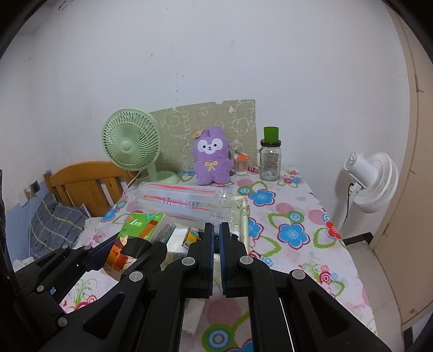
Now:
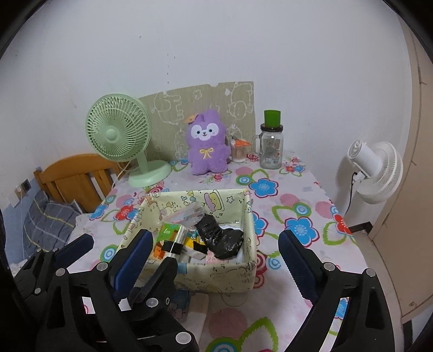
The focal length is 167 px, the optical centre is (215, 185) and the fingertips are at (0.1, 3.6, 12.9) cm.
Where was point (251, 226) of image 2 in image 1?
[245, 228]
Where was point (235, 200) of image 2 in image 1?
[233, 206]
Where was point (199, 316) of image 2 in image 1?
[198, 304]
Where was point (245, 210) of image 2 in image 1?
[241, 214]
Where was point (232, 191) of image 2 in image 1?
[231, 198]
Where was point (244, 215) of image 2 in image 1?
[241, 219]
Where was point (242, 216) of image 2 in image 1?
[240, 220]
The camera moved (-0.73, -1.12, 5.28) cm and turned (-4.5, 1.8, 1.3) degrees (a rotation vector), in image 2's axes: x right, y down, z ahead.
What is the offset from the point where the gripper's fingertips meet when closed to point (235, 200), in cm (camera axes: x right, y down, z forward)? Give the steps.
In image 1: (233, 206)
Lens distortion: small
With the camera's turn undone = (233, 206) rotated by (4.5, -1.8, -1.3) degrees = (228, 192)
Shift in y = 192 - 200 = -8 px, too small to triangulate
Estimated depth ≈ 30.0 cm
Right of the camera = (x - centre x) × depth / focal length = (235 - 215) × 30.0 / 167 = 3.6 cm
Down from the camera = (y - centre y) × depth / focal length = (200 - 185) × 30.0 / 167 = 2.7 cm
Offset = (right, down, depth) - fingertips = (3.6, 2.7, 30.0) - (0.1, 3.6, 12.9) = (3.5, -0.9, 17.1) cm
Between the fingers? no
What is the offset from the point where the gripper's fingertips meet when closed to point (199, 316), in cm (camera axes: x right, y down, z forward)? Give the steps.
In image 1: (198, 304)
Lens distortion: too large to triangulate
Estimated depth ≈ 18.3 cm
Right of the camera ≈ -2.2 cm
Down from the camera ≈ 18.7 cm
Offset = (right, down, depth) - fingertips = (-2.2, 18.7, 18.3) - (0.1, 3.6, 12.9) = (-2.3, 15.1, 5.4) cm
Between the fingers? no
